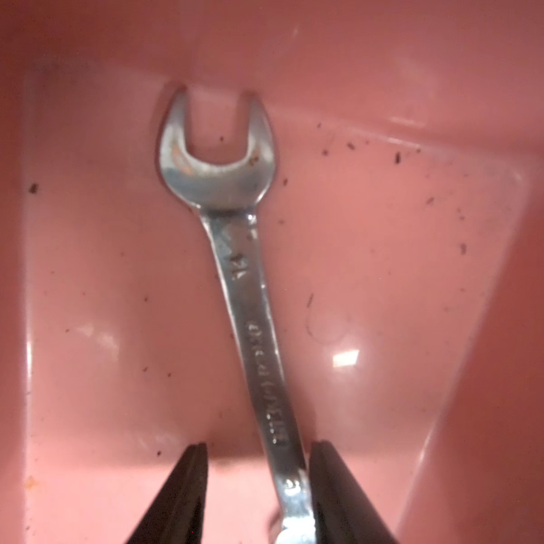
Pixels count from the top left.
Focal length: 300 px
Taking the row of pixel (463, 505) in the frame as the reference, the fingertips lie above it.
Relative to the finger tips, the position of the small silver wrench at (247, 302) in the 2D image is higher.
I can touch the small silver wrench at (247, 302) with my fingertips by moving 0 centimeters left, 4 centimeters up and 1 centimeter forward.
